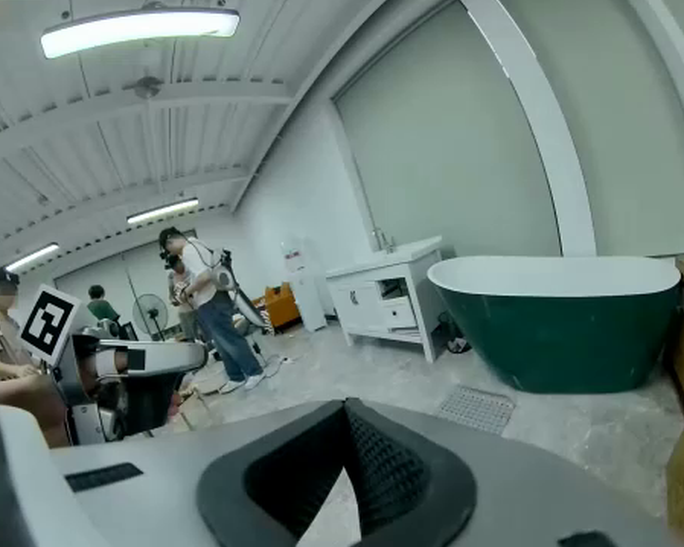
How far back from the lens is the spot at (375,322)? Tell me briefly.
The spot at (375,322) is at a depth of 185.6 cm.

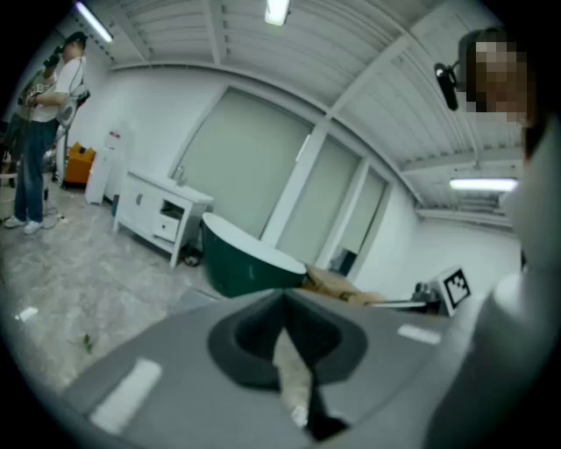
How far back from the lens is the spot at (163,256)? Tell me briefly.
The spot at (163,256) is at a depth of 120.7 cm.

